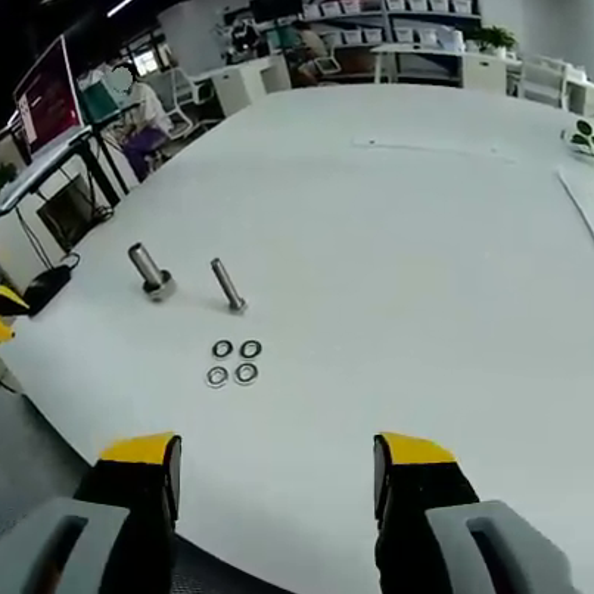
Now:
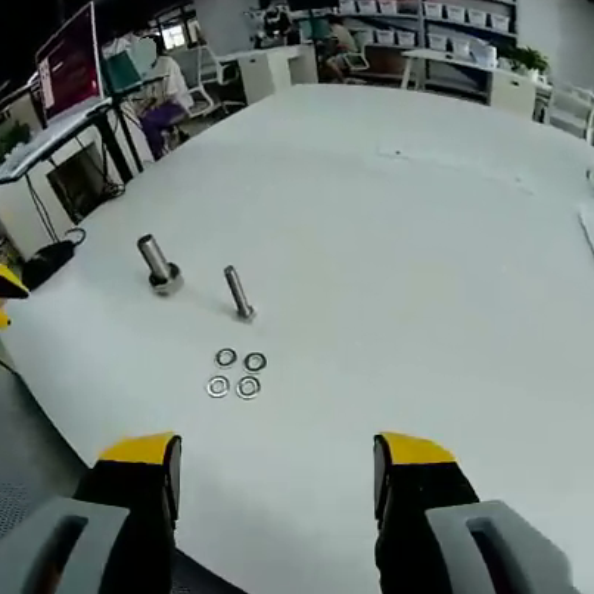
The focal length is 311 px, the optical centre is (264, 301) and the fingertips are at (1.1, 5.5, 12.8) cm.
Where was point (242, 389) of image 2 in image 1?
[239, 376]
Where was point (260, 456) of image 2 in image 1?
[262, 440]
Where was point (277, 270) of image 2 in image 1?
[264, 263]
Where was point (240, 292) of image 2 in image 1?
[230, 286]
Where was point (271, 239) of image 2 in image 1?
[256, 236]
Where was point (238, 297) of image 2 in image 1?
[228, 290]
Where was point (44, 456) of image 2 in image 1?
[63, 478]
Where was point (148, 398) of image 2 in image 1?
[148, 400]
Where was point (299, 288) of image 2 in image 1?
[287, 277]
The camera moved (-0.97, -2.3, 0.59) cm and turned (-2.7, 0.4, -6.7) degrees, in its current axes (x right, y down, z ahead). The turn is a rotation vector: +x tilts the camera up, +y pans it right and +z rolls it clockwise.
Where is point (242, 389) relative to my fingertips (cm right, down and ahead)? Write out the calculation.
In image 1: (239, 376)
Lens distortion: small
Corrected for the turn = (239, 376) rotated by (2.7, -0.4, 6.7) degrees = (229, 357)
Parallax in y = 357 - 389 = -32 px
Pixels from centre = 357 - 301 = 56 px
Depth = (focal length * move down - pixels from centre * move ahead) / parallax = (311 * (-2.3) - 56 * 0.59) / (-32) = (-715.3 - 33.04) / (-32) = -748.34 / (-32) = 23.4 cm
Right of the camera ~ -1.7 cm
Down from the camera ~ 6.8 cm
Offset = (right, down, depth) - fingertips = (-1.7, 6.8, 23.4) - (1.1, 5.5, 12.8) = (-2.8, 1.3, 10.6) cm
If I closed now, would that point be between the fingertips? no
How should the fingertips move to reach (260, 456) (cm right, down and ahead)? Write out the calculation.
In image 1: (262, 440)
Lens distortion: too large to triangulate
Depth ~ 20.1 cm
Right of the camera ~ -0.3 cm
Down from the camera ~ 10.9 cm
Offset = (right, down, depth) - fingertips = (-0.3, 10.9, 20.1) - (1.1, 5.5, 12.8) = (-1.4, 5.4, 7.3) cm
If I closed now, would that point be between the fingertips? no
